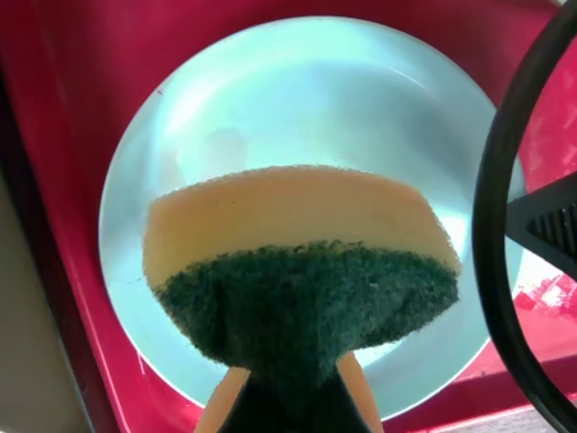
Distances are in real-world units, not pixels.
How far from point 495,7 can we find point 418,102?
2.15 inches

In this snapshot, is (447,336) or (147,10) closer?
(147,10)

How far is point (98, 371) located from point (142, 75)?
14.2cm

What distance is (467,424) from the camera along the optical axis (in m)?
0.22

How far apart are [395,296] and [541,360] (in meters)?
0.20

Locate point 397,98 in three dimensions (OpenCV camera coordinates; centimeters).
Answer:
(5.0, -5.4, 18.8)

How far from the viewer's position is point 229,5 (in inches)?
6.97

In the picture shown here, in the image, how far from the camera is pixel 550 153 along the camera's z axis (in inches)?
7.80

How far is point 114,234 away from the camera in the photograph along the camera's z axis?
0.594 ft

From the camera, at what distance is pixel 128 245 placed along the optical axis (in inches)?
7.28

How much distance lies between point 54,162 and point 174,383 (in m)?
0.11

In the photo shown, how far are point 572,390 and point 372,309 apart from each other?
21.0cm

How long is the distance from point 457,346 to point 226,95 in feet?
0.54

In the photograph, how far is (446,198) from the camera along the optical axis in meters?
0.20

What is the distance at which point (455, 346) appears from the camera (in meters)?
0.20

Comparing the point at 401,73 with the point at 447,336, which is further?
the point at 447,336

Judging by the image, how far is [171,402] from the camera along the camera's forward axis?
0.21 meters

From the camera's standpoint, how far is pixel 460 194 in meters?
0.20

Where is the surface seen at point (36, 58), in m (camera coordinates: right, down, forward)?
(-0.105, -0.066, 0.173)

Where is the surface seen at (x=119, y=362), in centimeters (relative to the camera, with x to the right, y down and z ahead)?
(-8.0, 6.9, 19.8)

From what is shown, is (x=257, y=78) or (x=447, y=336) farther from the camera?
(x=447, y=336)
